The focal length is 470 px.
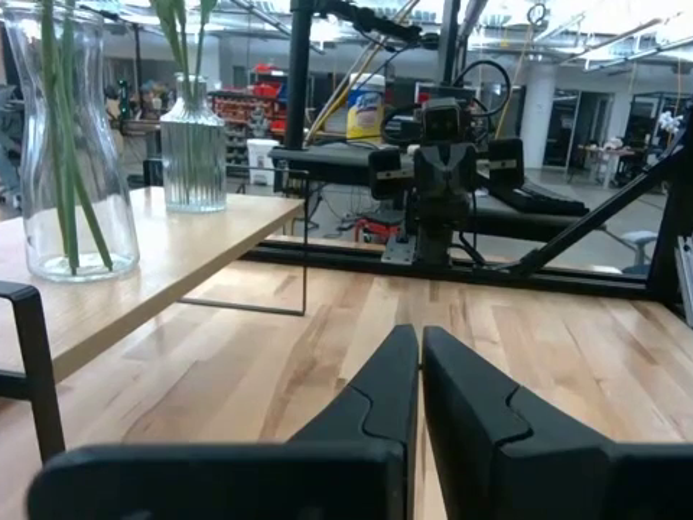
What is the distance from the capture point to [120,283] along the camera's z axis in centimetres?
28.6

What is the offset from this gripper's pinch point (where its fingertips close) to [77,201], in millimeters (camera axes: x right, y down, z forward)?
(-171, -53, 169)

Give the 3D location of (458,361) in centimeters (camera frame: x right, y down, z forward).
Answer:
(2.0, 1.8, 8.3)

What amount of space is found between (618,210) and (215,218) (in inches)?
23.25

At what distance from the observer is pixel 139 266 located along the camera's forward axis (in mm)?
316

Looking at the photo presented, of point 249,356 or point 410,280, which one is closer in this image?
point 249,356

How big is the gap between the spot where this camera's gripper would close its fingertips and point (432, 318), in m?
0.514

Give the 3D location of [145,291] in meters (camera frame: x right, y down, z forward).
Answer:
(-0.115, 0.018, 0.276)

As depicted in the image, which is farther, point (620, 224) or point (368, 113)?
point (368, 113)

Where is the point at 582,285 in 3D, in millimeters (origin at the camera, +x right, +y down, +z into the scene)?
(375, 40, 717)

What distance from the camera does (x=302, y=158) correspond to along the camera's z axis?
113.9 centimetres

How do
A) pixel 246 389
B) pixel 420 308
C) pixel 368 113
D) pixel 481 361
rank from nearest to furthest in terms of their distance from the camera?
pixel 481 361, pixel 246 389, pixel 420 308, pixel 368 113

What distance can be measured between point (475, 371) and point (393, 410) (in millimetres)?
20

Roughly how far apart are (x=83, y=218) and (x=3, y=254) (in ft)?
0.287

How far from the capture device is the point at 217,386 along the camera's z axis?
0.439m

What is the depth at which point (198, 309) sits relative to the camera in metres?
0.597

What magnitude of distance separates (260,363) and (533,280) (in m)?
0.469

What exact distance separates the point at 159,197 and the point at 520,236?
1.982 ft

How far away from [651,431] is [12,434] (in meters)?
0.519

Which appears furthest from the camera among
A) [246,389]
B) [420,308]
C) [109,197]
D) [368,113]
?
[368,113]

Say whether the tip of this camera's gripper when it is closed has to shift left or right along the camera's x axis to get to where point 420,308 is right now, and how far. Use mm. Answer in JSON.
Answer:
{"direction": "right", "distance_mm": 85}

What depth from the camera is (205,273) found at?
33.0cm

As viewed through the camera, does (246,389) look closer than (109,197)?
No

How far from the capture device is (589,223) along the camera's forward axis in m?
0.719

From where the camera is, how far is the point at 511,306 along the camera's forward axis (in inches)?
26.00

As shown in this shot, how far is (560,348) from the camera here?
0.552 metres

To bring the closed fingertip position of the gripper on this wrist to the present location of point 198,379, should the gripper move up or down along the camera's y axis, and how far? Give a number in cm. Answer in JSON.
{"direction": "down", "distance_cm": 9.3}
